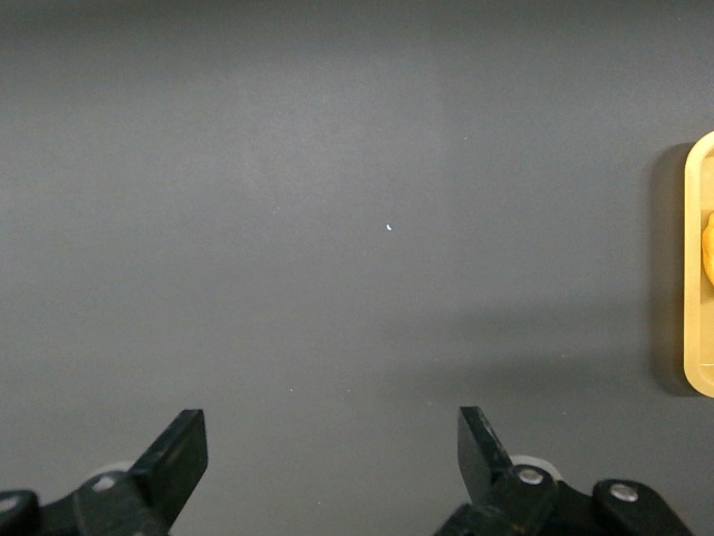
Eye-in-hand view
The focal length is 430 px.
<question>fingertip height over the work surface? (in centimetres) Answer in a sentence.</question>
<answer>The drop is 31.4 centimeters.</answer>
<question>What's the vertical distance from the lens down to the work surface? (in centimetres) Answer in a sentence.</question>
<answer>The camera is at 46.8 centimeters.</answer>
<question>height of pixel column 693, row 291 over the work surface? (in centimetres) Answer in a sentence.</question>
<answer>Its height is 2.6 centimeters.</answer>
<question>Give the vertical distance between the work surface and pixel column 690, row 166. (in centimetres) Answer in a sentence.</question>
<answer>Its height is 2.4 centimeters.</answer>
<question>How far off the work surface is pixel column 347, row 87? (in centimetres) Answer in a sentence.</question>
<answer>It's 0.0 centimeters up.</answer>
